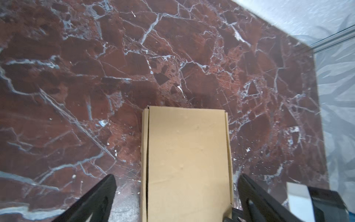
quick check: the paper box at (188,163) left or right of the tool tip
Right
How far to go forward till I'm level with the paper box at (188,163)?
3.1 inches
